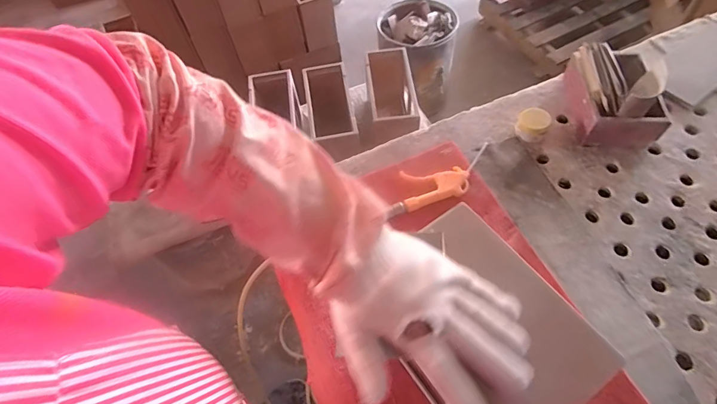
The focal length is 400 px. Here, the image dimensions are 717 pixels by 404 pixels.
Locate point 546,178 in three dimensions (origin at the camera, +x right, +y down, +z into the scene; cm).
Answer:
(35.1, -4.3, 74.3)

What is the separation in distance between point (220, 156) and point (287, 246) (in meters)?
0.088

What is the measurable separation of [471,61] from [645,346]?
1.675 m

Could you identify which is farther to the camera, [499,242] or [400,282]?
[499,242]

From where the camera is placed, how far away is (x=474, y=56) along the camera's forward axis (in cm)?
198.7

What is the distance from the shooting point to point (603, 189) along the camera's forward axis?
72.9 cm

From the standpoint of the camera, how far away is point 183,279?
50.53 inches

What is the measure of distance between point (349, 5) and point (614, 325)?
7.504 feet

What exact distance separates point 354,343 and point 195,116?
0.214m

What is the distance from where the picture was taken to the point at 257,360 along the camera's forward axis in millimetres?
1344

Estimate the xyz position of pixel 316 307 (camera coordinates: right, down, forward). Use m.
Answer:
(-0.069, 0.173, 0.651)

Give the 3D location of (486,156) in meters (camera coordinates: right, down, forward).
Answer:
(0.252, -0.089, 0.782)

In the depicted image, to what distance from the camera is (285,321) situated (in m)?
1.381

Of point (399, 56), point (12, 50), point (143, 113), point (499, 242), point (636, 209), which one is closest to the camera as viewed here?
point (12, 50)

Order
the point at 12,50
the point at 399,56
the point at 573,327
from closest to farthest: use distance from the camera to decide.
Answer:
1. the point at 12,50
2. the point at 573,327
3. the point at 399,56

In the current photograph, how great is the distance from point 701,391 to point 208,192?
698mm

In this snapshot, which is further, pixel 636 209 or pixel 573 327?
pixel 636 209

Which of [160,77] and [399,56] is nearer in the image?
[160,77]

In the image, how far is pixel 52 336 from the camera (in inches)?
6.83

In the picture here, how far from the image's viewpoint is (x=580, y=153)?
766mm

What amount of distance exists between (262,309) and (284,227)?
1155mm

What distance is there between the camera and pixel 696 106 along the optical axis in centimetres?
80.8

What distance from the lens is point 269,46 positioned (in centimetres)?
143.0
